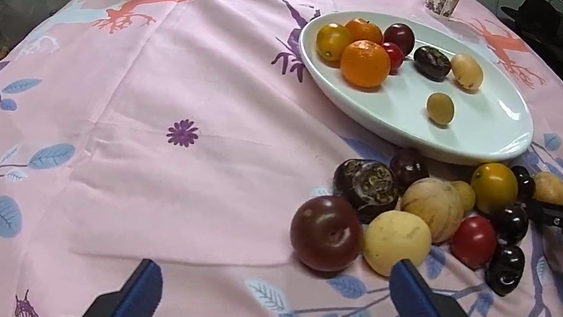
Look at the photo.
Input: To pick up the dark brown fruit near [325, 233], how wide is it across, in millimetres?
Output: 38
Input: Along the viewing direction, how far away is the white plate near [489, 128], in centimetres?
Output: 27.3
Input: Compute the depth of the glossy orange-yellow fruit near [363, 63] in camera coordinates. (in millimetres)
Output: 265
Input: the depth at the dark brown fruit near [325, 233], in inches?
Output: 6.1
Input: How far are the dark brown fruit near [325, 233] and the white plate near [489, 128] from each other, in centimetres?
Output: 23.7
